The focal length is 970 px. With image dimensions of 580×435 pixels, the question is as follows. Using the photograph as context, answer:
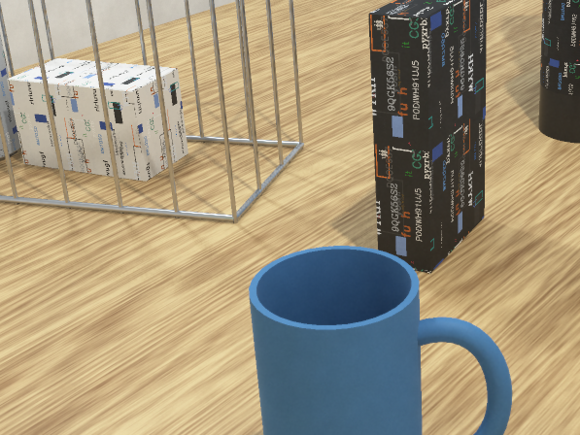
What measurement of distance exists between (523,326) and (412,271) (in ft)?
0.584

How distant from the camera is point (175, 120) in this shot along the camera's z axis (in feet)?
2.634

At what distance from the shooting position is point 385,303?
0.414m

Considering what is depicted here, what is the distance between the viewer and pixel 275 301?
16.13 inches

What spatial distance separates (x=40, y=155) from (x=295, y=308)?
462 mm

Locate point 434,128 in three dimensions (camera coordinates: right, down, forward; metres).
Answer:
(0.086, -0.053, 0.573)

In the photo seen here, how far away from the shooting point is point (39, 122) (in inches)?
31.70

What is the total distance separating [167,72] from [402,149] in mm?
275

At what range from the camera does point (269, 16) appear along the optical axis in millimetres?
725

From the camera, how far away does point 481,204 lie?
2.175 ft

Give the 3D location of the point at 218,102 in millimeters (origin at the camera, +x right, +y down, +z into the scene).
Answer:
(-70, -113, 951)

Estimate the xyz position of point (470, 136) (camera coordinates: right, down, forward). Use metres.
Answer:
(0.117, -0.052, 0.624)

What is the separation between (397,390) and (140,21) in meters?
0.528

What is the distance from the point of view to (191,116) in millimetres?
919

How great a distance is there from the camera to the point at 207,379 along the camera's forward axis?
52.1cm

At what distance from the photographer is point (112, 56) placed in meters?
1.134
